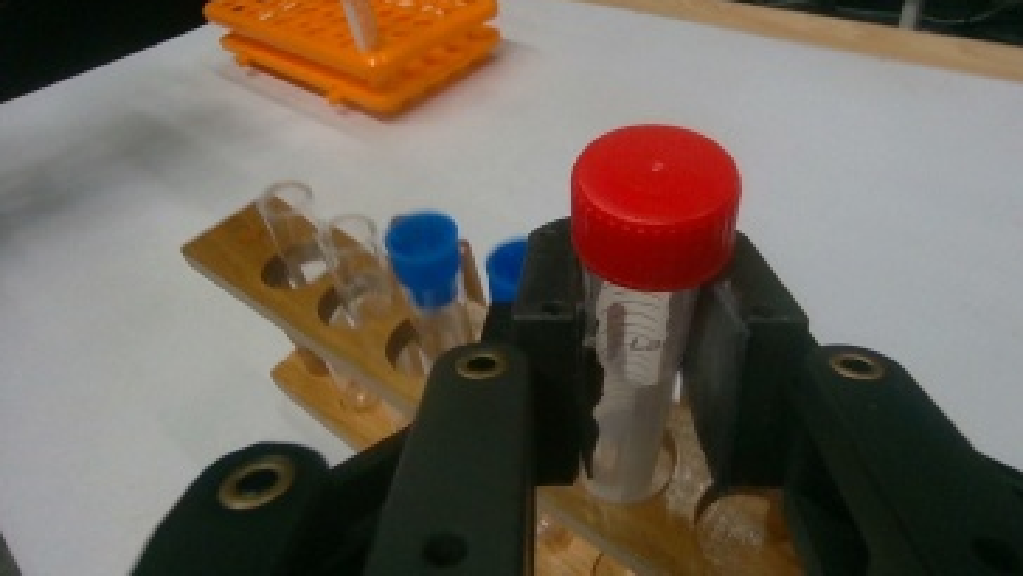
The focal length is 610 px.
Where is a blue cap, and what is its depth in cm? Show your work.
Location: (422, 231)
Opposite edges: (418, 215), (430, 307)
Apparent size = √((430 − 418)² + (307 − 215)²) = 93 px
Actual size ≈ 2.1 cm
Depth = focal length × actual size / apparent size = 610 × 2.1 / 93 = 13.8 cm
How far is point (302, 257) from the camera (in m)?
0.178
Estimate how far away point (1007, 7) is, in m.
1.761
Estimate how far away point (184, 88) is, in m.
0.506
